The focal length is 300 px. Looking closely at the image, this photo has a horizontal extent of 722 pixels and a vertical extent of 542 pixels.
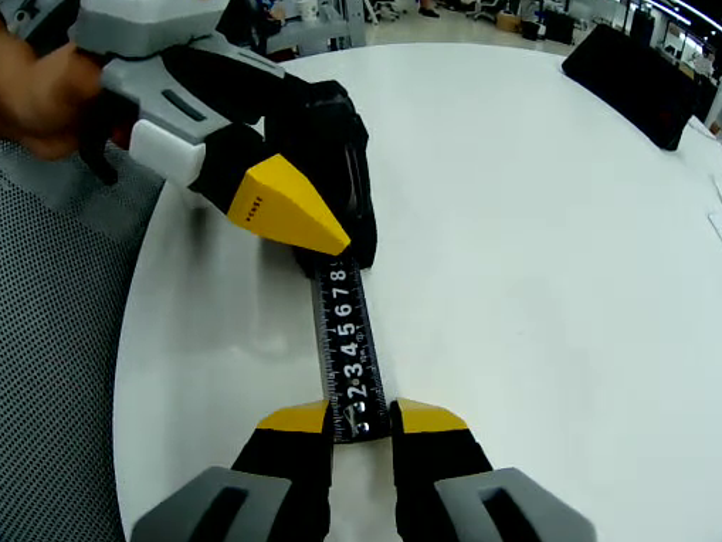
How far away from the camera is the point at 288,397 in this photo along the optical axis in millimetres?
131

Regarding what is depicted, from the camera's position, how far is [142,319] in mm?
158

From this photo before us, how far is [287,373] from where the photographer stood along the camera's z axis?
0.138 metres

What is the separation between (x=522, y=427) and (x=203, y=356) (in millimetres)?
167

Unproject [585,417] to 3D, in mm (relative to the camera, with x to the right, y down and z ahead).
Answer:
(115, 76, 108)

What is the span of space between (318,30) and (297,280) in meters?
0.900

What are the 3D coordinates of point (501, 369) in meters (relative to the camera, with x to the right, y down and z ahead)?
(0.068, 0.048, 0.130)

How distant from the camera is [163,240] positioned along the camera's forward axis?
194 mm

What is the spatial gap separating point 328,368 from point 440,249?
9.3 centimetres

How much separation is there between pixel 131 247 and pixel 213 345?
14.4cm

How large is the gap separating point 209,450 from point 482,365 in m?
0.141

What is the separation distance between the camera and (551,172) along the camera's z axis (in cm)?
20.0

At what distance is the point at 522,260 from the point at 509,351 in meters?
0.057

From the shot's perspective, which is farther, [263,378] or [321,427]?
[263,378]

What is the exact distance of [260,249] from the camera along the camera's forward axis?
0.592 ft

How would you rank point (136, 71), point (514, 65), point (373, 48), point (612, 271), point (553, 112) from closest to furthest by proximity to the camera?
point (136, 71) → point (612, 271) → point (553, 112) → point (514, 65) → point (373, 48)

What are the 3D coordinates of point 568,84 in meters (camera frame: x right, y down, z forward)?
(0.317, -0.278, 0.309)

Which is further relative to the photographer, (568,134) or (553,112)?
(553,112)

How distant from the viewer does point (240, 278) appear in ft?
0.557

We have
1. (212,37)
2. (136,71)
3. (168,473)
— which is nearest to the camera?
(136,71)

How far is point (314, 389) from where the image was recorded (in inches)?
5.24

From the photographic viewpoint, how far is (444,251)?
16.8 centimetres

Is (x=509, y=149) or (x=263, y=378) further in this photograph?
(x=509, y=149)
